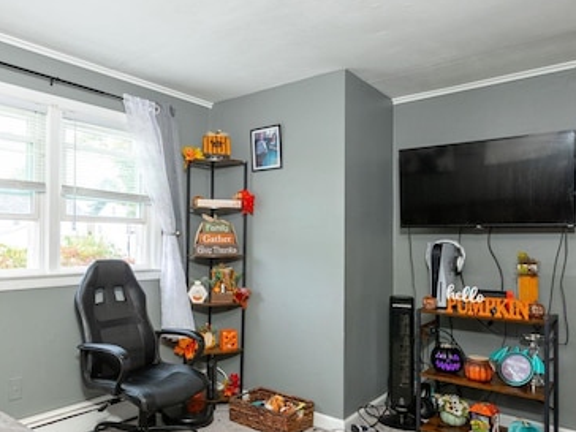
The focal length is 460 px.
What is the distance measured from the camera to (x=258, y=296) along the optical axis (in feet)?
11.5

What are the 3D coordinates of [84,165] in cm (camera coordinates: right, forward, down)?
(-136, 294, -34)

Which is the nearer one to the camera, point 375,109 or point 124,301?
point 124,301

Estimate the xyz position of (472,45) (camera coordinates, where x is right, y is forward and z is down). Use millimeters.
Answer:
(1026, 2958, -968)

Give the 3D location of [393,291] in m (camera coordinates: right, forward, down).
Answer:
(0.81, 3.85, 0.62)

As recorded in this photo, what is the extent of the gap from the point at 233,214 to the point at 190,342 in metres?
1.10

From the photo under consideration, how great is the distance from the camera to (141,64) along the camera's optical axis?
2.99 meters

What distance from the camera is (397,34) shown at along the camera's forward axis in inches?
108

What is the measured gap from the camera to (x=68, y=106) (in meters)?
2.80

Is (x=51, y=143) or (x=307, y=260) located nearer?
(x=51, y=143)

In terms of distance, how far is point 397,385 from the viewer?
3334 millimetres

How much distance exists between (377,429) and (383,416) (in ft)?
0.58

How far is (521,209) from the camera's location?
3.24 m

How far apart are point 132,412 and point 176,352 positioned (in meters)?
0.52

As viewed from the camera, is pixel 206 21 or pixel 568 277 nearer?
pixel 206 21

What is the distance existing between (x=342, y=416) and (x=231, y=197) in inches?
71.9

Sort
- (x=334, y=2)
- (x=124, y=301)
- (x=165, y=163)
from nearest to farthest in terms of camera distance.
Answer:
1. (x=334, y=2)
2. (x=124, y=301)
3. (x=165, y=163)

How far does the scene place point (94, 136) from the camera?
3.01m

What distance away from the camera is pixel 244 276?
11.8 ft

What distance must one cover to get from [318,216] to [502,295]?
1.33 m

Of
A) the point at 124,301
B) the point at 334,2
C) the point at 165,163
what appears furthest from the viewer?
the point at 165,163

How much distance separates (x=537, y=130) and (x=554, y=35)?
0.70 meters

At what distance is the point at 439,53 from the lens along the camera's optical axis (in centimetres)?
305
